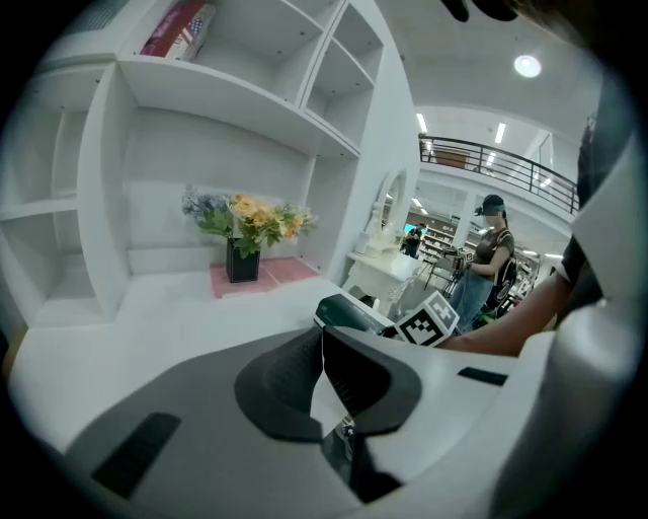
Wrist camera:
Operator: For this photo, is point (x=452, y=165) or point (x=337, y=300) closer to the camera?
Robot: point (x=337, y=300)
Operator: depth of point (x=264, y=303) relative to point (x=210, y=316), how much more
(in cm)
Robot: 10.6 cm
Operator: what depth is point (x=377, y=212) at
(in cm)
Robot: 120.0 cm
Operator: the depth at point (x=211, y=157) (cm)?
Robot: 37.7 cm
